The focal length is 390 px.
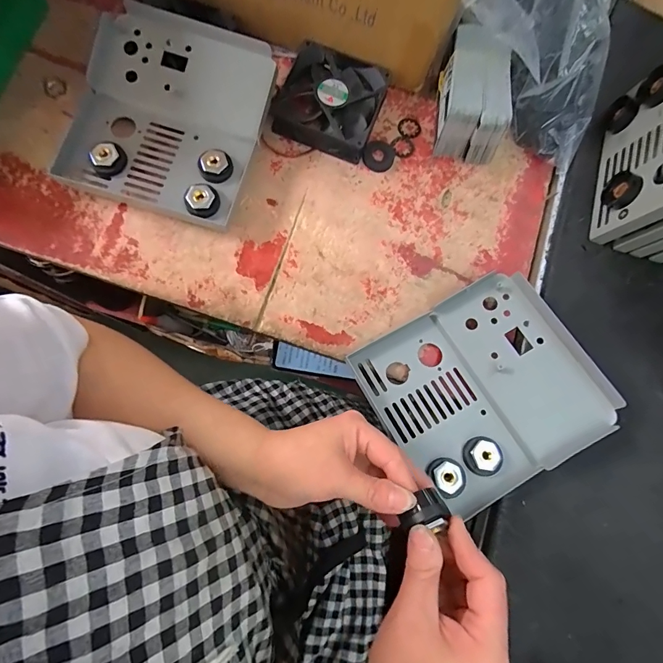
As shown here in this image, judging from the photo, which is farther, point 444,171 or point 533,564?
point 444,171

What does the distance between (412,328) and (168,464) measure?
0.232m

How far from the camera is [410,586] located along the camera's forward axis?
0.220m

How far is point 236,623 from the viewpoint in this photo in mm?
223

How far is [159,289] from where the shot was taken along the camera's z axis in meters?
0.345

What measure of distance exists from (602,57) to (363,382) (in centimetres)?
38.4

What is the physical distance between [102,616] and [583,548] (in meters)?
0.339

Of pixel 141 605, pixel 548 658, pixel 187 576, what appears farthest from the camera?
pixel 548 658

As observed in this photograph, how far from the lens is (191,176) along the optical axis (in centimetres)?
35.0

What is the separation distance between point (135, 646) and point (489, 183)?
0.441 metres

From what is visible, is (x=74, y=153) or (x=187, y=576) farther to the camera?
(x=74, y=153)

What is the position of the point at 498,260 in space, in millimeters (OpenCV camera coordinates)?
(163, -69, 378)

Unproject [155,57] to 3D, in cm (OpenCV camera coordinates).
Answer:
(-16.1, -25.1, 35.5)

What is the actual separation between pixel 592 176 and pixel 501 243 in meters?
0.110

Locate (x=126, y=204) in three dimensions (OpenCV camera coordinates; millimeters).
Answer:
(-185, -114, 349)

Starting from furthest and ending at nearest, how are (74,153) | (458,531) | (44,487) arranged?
1. (74,153)
2. (458,531)
3. (44,487)

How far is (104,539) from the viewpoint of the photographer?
0.561 ft

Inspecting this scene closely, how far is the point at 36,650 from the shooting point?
14.6cm

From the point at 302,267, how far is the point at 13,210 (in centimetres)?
26.4

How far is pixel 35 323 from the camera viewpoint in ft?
0.766

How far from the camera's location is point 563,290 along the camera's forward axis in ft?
1.180

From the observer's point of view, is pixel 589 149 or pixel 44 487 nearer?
pixel 44 487

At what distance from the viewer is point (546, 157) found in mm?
398
